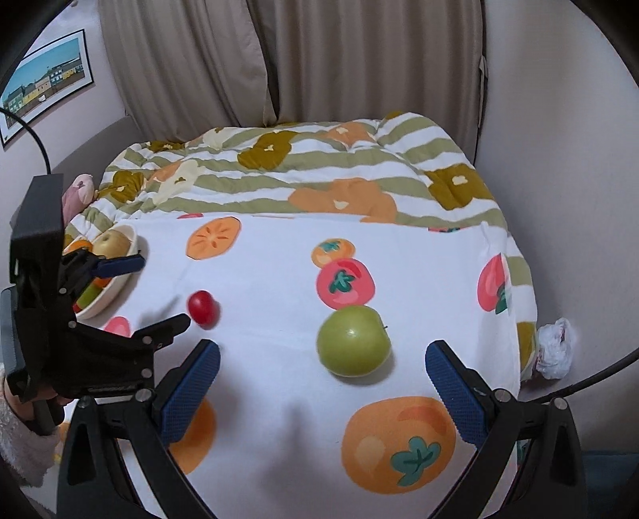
- Not the length, the width: how wide is the green apple? [centimetres] Tell me briefly.
- The green apple is approximately 5.1 centimeters in width.
- The green apple is how far from the camera? [centimetres] Tell me briefly.
- Measured from the camera, the green apple is 15.9 centimeters away.
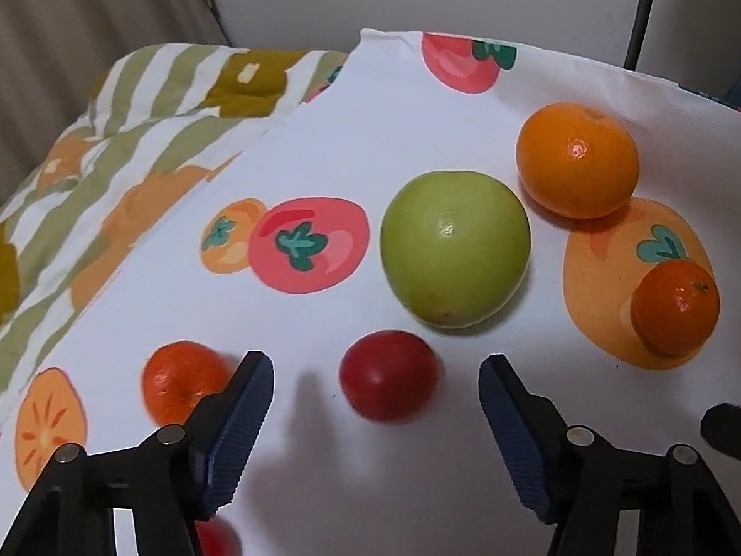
- Not the length, the width: how wide is the red tomato? [centimetres] Tell me briefly.
- The red tomato is approximately 3.2 centimeters in width.
- The cloth is how far from the camera? [centimetres] Tell me briefly.
- Measured from the camera, the cloth is 11.7 centimeters away.
